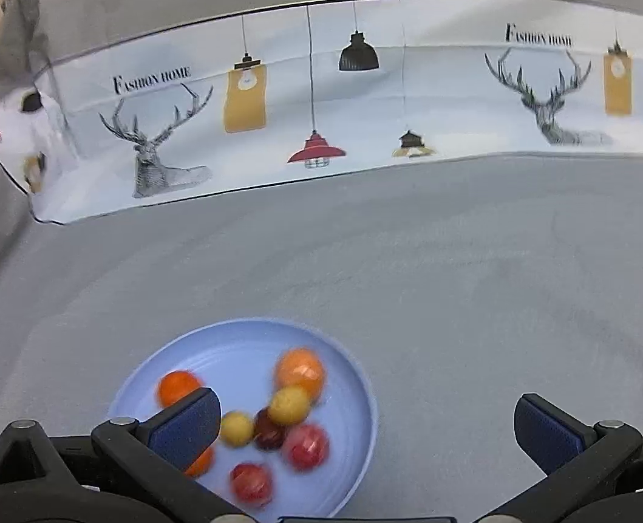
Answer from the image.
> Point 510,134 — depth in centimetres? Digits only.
62.5
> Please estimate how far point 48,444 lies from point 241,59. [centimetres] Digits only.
65.7
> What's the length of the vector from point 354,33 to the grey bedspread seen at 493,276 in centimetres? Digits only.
42.0
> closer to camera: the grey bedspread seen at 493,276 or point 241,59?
grey bedspread seen at 493,276
